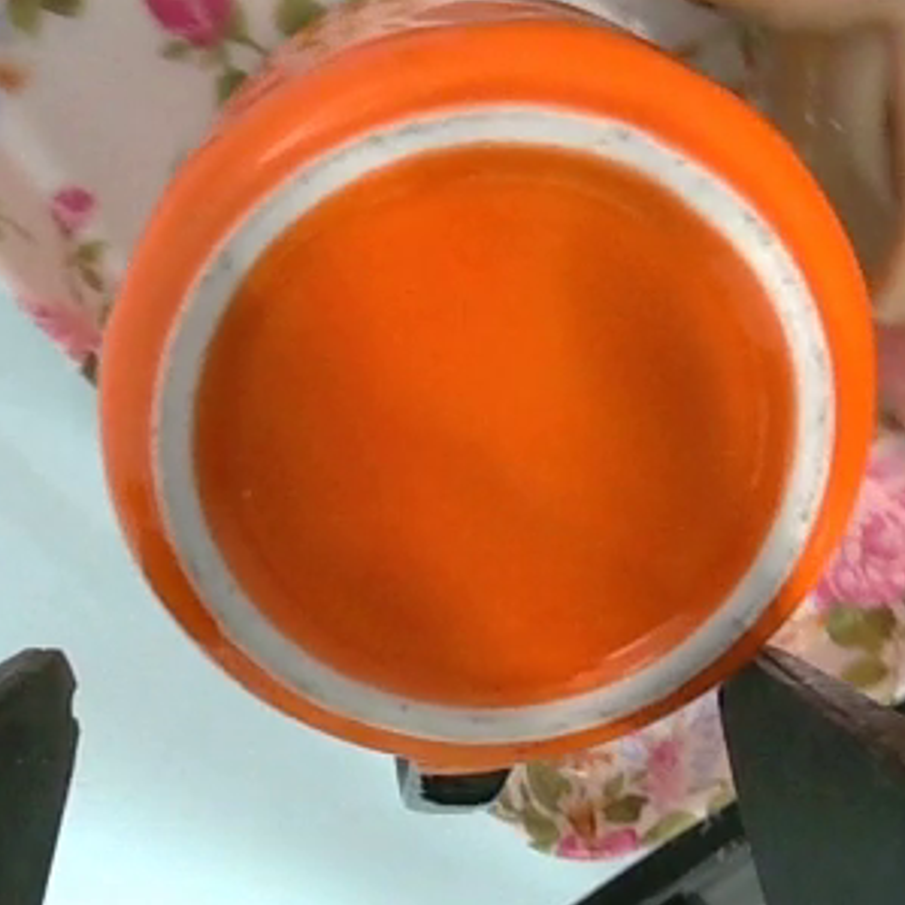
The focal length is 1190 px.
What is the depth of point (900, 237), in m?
0.14
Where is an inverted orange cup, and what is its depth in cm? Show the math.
Pixel: (485, 385)
Opposite edges: (300, 721), (677, 62)
Apparent size = √((677 − 300)² + (721 − 62)²) = 759 px
Actual size ≈ 7.5 cm
Distance = focal length × actual size / apparent size = 1190 × 7.5 / 759 = 11.8 cm
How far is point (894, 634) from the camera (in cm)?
22.3
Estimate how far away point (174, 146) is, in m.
0.19
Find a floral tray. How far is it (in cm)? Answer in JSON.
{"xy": [1, 22], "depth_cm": 17.9}
